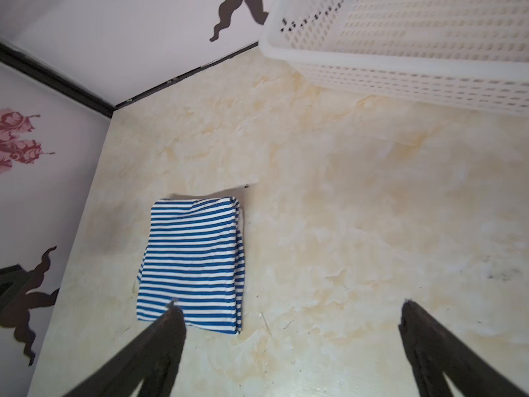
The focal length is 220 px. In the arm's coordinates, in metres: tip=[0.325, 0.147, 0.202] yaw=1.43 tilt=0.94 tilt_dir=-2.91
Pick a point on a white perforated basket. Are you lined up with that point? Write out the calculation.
White perforated basket: at (430, 65)
Going straight down, the gripper lands at: (364, 296)
Offset right in the picture ~ 0.092 m
Offset up in the picture ~ 0.173 m
Picture right, in the arm's axes = (cos(yaw), sin(yaw)) = (cos(1.43), sin(1.43)) = (0.140, 0.990)
Picture up, in the arm's axes = (-sin(yaw), cos(yaw)) = (-0.990, 0.140)
Move = offset right * picture right + offset up * picture up = 0.092 * (0.140, 0.990) + 0.173 * (-0.990, 0.140) = (-0.158, 0.115) m
Target = tip + move = (0.325, 0.147) + (-0.158, 0.115) = (0.167, 0.262) m
Distance to move = sqrt((-0.158)**2 + 0.115**2) = 0.195 m
Lined up (within 0.02 m)? 0.195 >= 0.02, so no
